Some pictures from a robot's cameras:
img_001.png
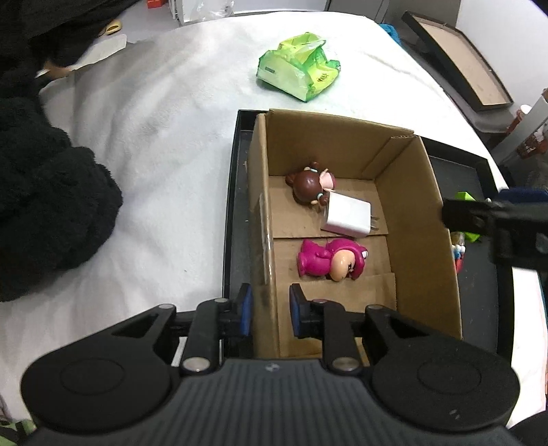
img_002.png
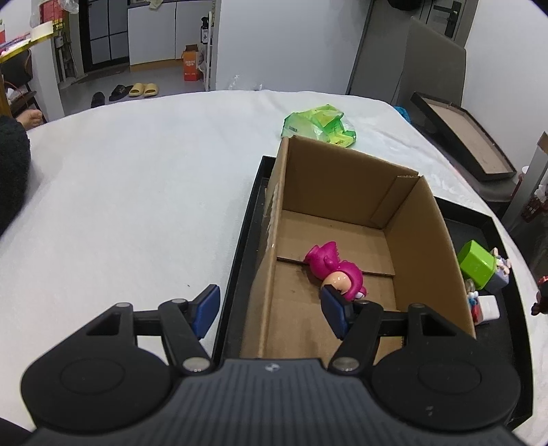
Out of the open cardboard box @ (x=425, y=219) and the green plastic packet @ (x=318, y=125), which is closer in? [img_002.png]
The closer one is the open cardboard box.

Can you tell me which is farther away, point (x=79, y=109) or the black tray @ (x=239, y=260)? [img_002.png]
Point (x=79, y=109), by depth.

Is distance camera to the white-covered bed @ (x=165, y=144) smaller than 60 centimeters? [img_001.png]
yes

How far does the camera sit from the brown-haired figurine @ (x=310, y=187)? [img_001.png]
It's 23.9 centimeters away.

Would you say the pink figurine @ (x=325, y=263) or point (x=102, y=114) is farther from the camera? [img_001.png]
Point (x=102, y=114) lies farther out.

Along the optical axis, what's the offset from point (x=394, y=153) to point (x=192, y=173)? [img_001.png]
Just about 4.7 centimeters.

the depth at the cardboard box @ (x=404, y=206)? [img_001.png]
The camera is 22.9 centimeters from the cardboard box @ (x=404, y=206).

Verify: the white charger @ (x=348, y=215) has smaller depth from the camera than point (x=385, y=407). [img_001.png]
no

